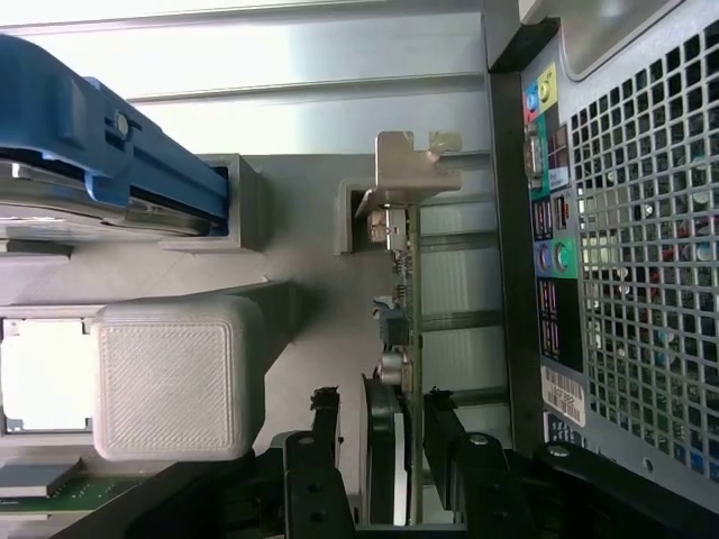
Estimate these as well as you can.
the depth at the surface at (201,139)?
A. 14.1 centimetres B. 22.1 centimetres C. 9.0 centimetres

B.

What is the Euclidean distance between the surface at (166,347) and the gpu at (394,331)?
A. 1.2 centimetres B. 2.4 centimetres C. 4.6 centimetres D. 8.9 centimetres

D.

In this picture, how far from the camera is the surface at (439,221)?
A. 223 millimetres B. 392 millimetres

A.

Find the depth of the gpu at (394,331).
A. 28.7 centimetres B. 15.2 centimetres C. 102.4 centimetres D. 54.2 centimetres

B.

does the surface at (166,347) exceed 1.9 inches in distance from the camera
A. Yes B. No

A.

